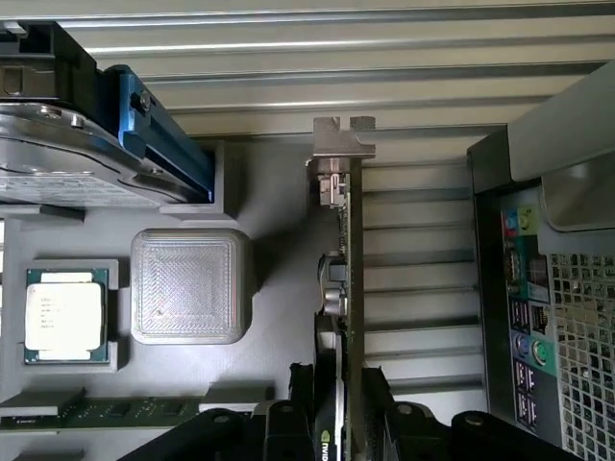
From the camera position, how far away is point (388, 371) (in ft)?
0.777

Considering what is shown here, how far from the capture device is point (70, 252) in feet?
0.745

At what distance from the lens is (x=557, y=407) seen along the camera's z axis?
7.21 inches

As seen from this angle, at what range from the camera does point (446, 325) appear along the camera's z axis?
0.786ft

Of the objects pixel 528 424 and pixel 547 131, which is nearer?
pixel 547 131

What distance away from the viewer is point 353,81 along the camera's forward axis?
0.804 feet

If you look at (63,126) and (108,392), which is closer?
(63,126)

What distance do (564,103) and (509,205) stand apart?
0.244ft

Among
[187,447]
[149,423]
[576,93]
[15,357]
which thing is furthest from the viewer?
[15,357]

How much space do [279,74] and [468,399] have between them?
24.0cm

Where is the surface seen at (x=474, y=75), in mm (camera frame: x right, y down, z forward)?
(111, -106, 248)

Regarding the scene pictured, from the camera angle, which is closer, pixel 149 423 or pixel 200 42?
pixel 149 423

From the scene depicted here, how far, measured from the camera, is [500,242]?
221 mm

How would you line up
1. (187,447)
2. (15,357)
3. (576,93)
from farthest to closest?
(15,357)
(576,93)
(187,447)

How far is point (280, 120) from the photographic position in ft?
0.796

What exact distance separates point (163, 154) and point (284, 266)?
11.6 centimetres

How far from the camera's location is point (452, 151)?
24.3 cm

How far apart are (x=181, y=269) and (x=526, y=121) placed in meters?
0.167

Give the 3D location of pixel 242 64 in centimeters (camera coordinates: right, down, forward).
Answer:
(-4.1, -11.0, 24.4)

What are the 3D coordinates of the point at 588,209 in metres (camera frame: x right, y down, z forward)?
(0.118, -0.011, 0.157)

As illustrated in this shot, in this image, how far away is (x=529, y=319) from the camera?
202 millimetres

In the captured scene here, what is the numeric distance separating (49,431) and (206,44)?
242 millimetres

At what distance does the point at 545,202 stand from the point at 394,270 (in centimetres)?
9.2
